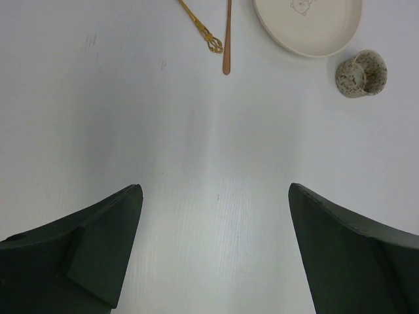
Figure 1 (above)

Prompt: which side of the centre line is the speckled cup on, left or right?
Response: Right

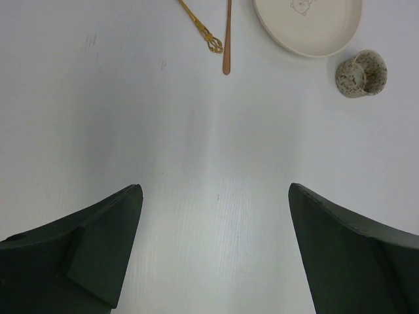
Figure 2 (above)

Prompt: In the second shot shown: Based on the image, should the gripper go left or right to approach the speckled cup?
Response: Right

